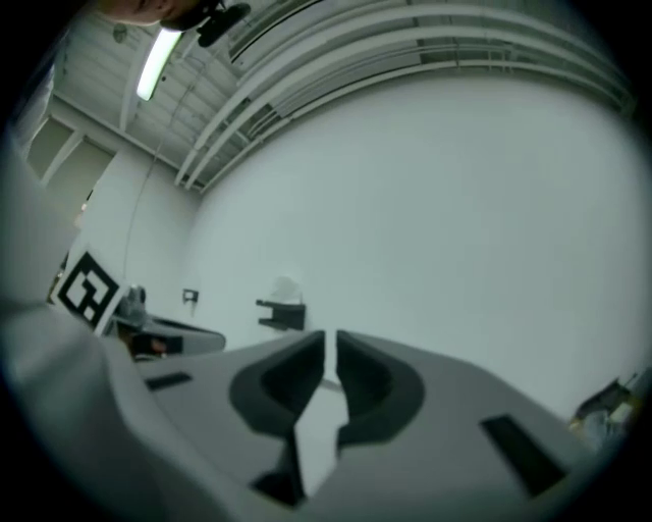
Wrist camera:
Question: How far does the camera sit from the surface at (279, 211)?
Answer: 76.0 cm

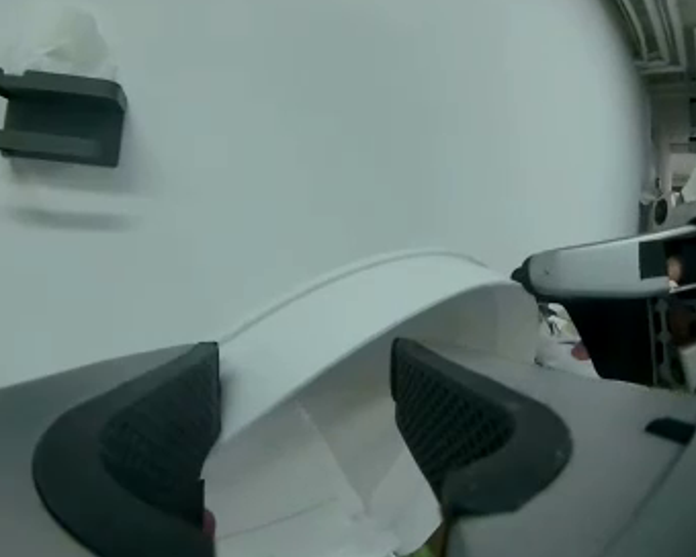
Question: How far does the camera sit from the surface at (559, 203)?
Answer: 107.2 cm

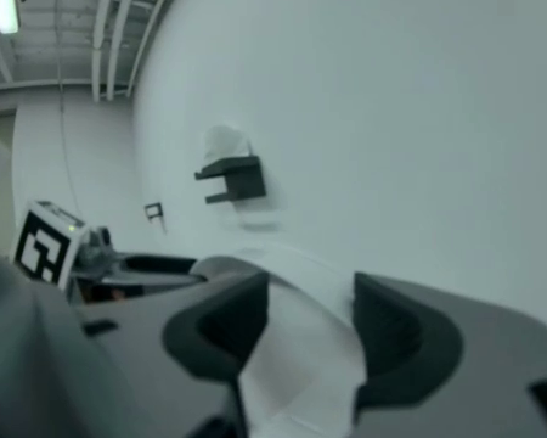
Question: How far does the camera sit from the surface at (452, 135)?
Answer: 14.7 cm

